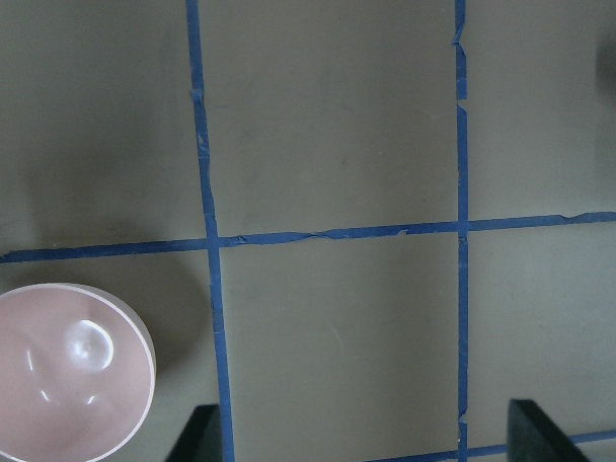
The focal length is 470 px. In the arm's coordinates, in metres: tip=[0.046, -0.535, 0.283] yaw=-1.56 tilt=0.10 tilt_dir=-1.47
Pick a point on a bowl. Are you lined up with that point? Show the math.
Bowl: at (77, 355)
Spot straight below the gripper: (309, 281)
Error right in the image ≈ -0.210 m
Error up in the image ≈ -0.060 m
Image right, in the arm's axes = (cos(yaw), sin(yaw)) = (cos(-1.56), sin(-1.56)) = (0.011, -1.000)
Image up, in the arm's axes = (-sin(yaw), cos(yaw)) = (1.000, 0.011)
Move = error right × image right + error up × image up = -0.210 × (0.011, -1.000) + (-0.060) × (1.000, 0.011) = (-0.062, 0.209) m
New position = tip + move = (0.046, -0.535) + (-0.062, 0.209) = (-0.016, -0.326) m
Length of the move = √((-0.062)² + 0.209²) = 0.218 m
Lined up (within 0.02 m)? 0.218 ≥ 0.02, so no
